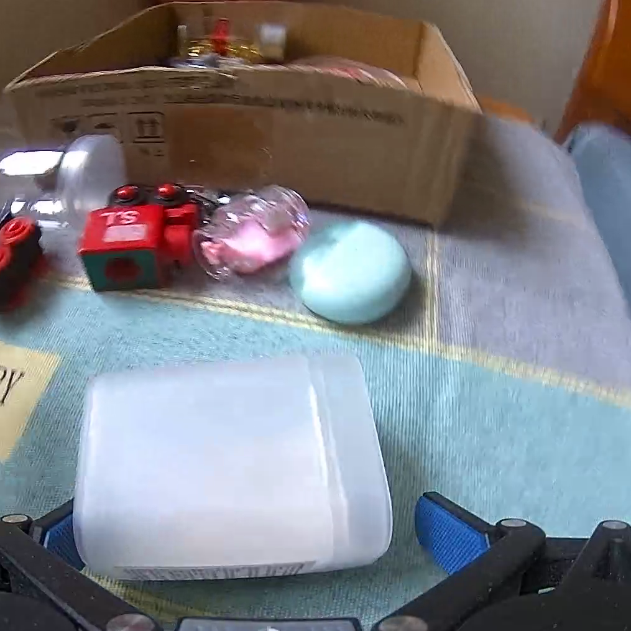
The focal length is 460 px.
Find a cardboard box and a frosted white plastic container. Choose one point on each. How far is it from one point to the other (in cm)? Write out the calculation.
Cardboard box: pixel (347, 142), depth ≈ 19.7 cm
Frosted white plastic container: pixel (247, 468), depth ≈ 10.6 cm
Gap across the image ≈ 14.2 cm
Depth gap = 19.7 − 10.6 = 9.1 cm
Straight-line distance = √(gap across the image² + depth gap²) = √(14.2² + 9.1²) = 16.9 cm
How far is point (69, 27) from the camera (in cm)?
48.6
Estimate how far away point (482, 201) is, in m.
0.256
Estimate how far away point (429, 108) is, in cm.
17.1
